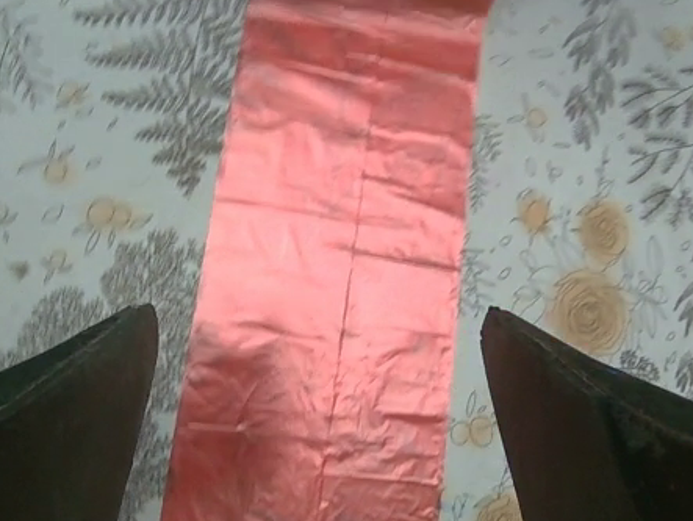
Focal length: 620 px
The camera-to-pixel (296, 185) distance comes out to 0.265 metres.
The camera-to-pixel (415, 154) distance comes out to 0.282 metres.
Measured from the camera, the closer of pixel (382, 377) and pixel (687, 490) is pixel (687, 490).
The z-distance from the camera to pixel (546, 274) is 0.291 metres.
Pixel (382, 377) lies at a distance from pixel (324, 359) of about 0.027 metres.
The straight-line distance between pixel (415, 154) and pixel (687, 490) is 0.226 metres.
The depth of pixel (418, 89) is 0.287 metres.
